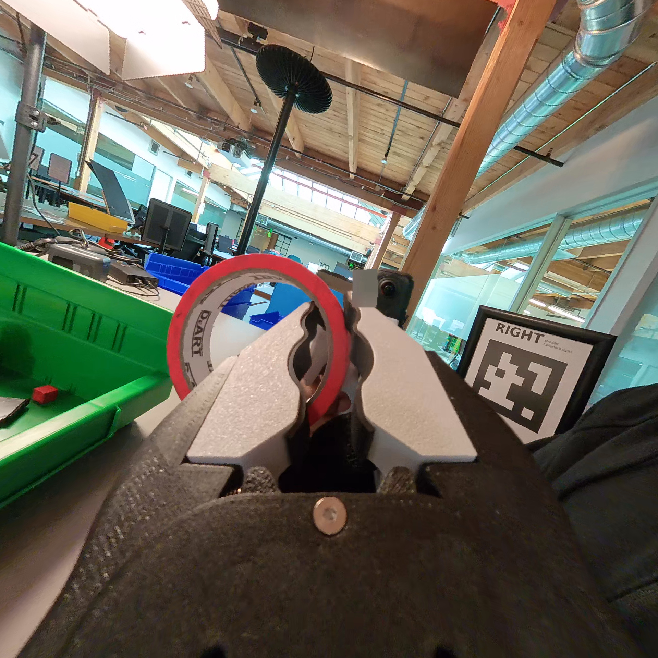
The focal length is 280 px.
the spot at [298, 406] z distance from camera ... 76mm.
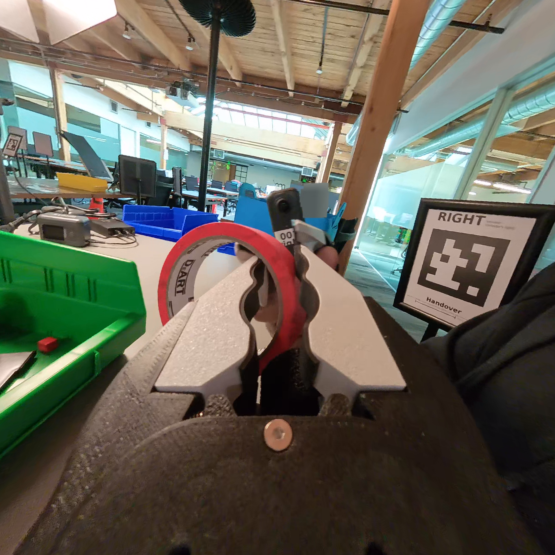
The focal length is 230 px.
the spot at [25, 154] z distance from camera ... 3843mm.
